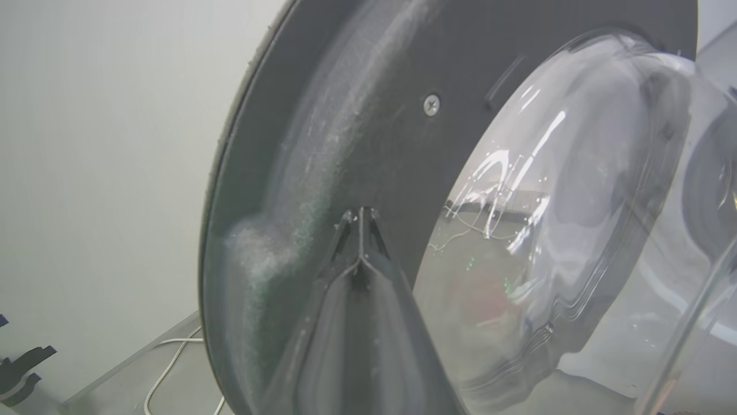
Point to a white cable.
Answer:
(167,369)

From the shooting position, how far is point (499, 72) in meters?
0.12

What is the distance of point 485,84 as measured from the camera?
11.7 cm

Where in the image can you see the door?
[345,115]
